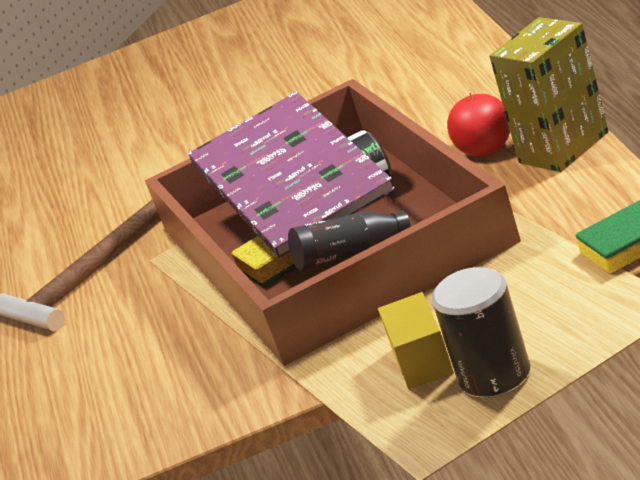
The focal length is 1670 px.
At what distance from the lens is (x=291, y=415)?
1.713 metres

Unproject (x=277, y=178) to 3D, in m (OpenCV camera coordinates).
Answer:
(-0.050, -0.072, 1.956)

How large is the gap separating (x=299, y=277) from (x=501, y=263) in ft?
0.795

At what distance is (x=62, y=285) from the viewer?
2.048m

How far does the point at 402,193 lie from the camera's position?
2.014m

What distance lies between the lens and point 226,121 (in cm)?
233.9

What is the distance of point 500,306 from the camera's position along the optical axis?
62.51 inches

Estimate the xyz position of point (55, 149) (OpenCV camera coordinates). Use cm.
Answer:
(-38.4, -13.2, 243.3)

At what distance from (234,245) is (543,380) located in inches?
20.78

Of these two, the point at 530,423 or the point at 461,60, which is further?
the point at 530,423

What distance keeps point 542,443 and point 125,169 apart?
1.071 meters

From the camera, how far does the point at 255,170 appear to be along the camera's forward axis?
1.977 m

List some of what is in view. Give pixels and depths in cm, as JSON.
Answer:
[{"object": "box", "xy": [549, 93], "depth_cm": 191.0}, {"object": "hammer", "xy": [75, 274], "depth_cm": 206.0}]

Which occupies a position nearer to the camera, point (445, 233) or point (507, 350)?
point (507, 350)

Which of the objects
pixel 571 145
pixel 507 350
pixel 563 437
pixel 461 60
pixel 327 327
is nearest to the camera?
pixel 507 350

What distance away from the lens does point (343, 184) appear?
191.7 cm

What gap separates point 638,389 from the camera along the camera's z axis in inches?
120.13

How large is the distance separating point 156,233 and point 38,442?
1.315 ft
